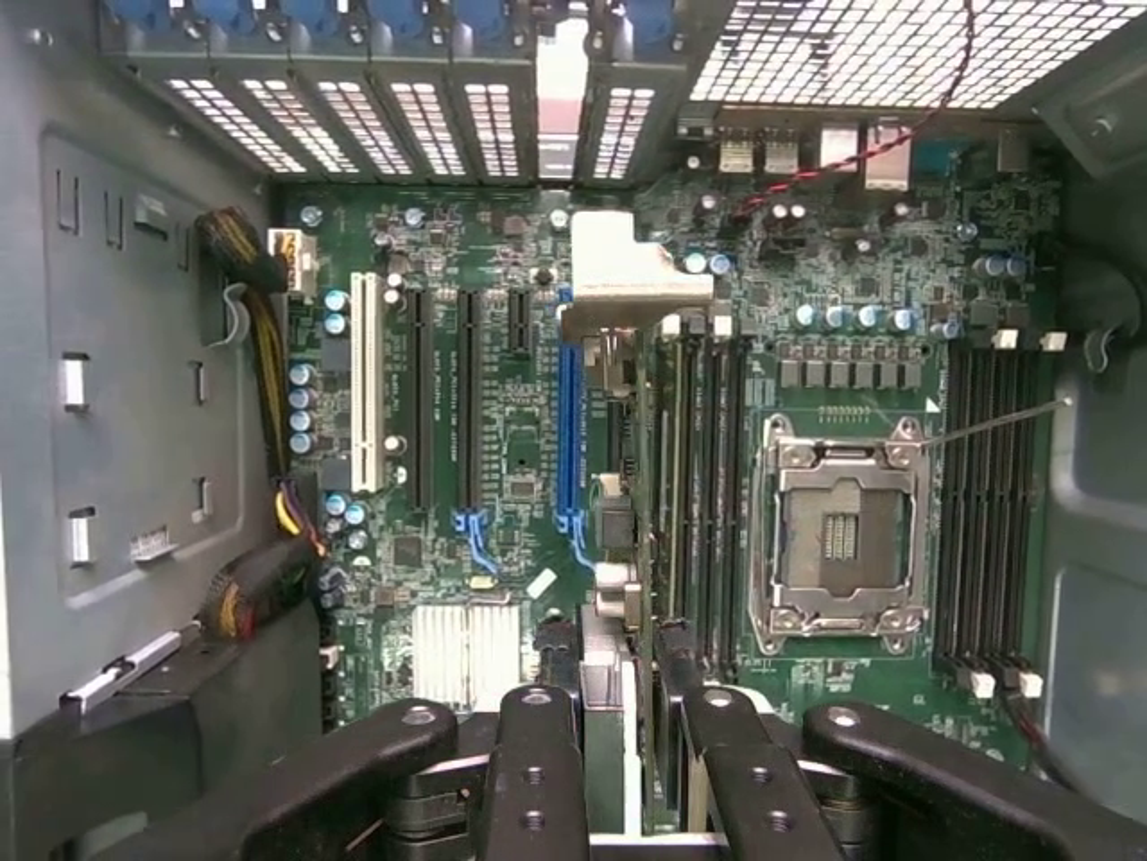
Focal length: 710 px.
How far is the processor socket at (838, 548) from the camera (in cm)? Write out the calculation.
True span: about 8.2 cm
Edge pixels: (837, 635), (841, 440)
Span in the image = sqrt((841 - 837)^2 + (635 - 440)^2) = 195 px
Distance from the camera = focal length * true span / span in the image = 710 * 8.2 / 195 = 29.9 cm
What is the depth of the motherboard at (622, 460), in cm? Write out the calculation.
True span: about 31.5 cm
Edge pixels: (295, 468), (1045, 451)
Span in the image = sqrt((1045 - 295)^2 + (468 - 451)^2) = 750 px
Distance from the camera = focal length * true span / span in the image = 710 * 31.5 / 750 = 29.8 cm
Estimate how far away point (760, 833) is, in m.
0.073
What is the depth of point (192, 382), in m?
0.225
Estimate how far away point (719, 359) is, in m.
0.286
